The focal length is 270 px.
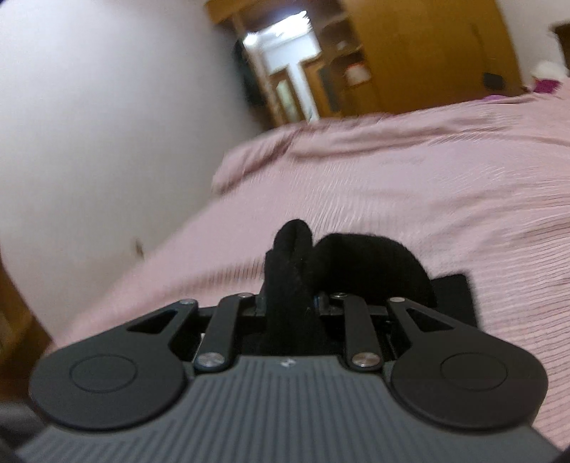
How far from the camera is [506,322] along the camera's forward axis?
16.7 cm

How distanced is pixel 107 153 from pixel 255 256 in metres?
1.559

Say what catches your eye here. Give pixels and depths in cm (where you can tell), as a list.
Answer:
- cloth (452,296)
- black garment (296,260)
- lit doorway (285,71): 332.6 cm

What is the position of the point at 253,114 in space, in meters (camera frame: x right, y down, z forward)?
(-0.434, -1.321, 3.021)

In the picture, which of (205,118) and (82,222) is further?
(205,118)

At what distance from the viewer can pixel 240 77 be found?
2.816m

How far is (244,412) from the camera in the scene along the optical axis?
0.135 feet

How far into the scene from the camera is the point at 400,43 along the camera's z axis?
2.028m

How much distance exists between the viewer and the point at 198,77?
2203mm

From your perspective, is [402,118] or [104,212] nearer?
[402,118]

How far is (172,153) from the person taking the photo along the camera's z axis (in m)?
1.905

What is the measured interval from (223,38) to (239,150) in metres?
2.496

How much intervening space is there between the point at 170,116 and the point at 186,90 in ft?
1.204

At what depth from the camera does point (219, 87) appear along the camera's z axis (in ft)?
8.169

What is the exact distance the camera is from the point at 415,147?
0.707 meters

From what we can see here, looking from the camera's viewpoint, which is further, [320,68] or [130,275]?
[320,68]

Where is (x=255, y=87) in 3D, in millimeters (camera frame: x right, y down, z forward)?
(-371, -1498, 2645)

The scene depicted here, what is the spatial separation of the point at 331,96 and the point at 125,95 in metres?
2.344
